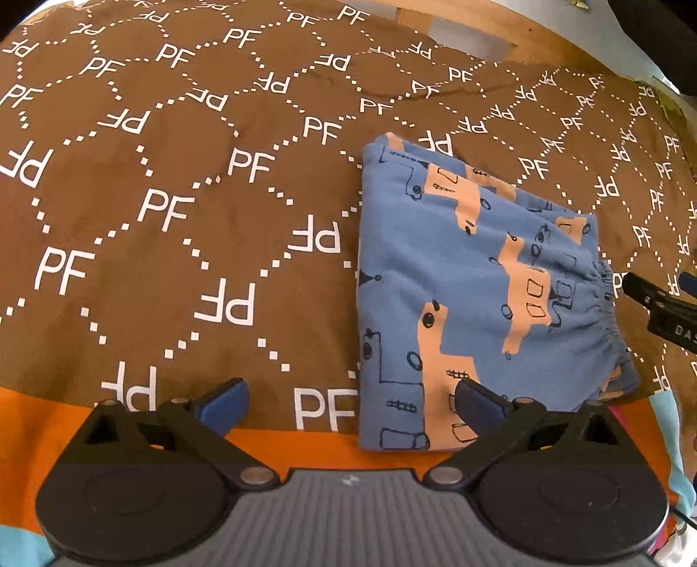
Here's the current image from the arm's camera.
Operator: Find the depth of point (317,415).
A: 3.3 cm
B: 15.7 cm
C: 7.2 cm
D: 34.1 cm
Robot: B
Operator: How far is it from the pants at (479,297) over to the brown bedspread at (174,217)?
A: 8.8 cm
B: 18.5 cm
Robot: B
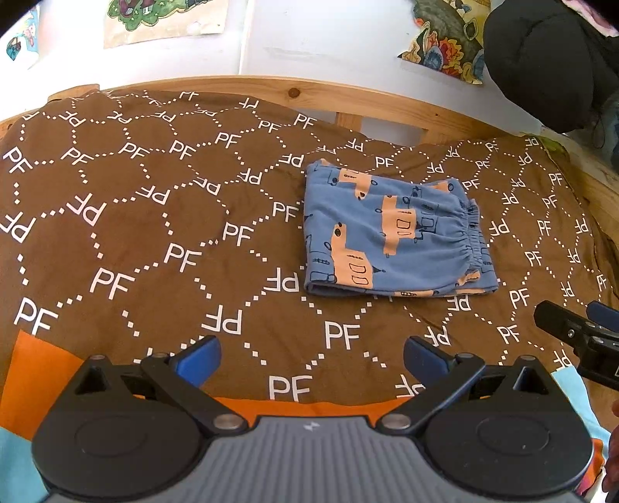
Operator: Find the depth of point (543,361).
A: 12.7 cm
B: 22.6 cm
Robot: B
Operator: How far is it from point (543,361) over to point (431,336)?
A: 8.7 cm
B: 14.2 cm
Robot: B
